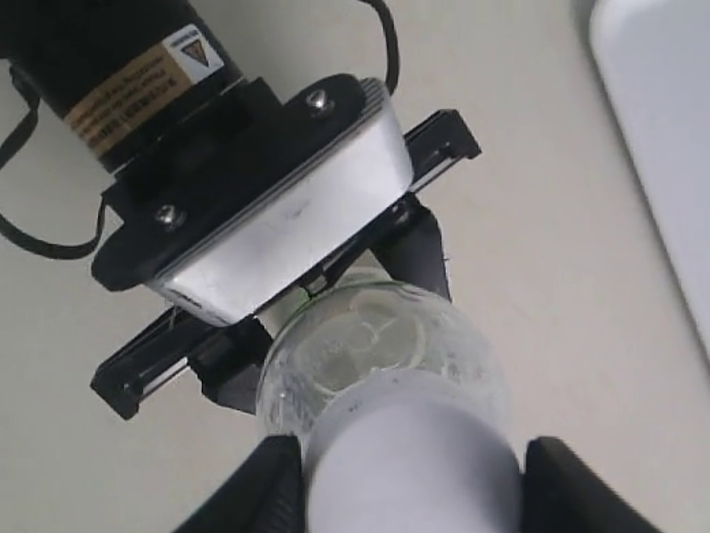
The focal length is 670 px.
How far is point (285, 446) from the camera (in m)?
0.10
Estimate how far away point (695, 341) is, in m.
0.34
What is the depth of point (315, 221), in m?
0.16
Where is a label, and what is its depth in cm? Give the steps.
Pixel: (183, 60)
Edges: (79, 135), (208, 41)
Apparent span = √((208 − 79)² + (135 − 41)²) = 160 px
True span ≈ 4.9 cm
Depth = focal length × true span / apparent span = 670 × 4.9 / 160 = 20.5 cm
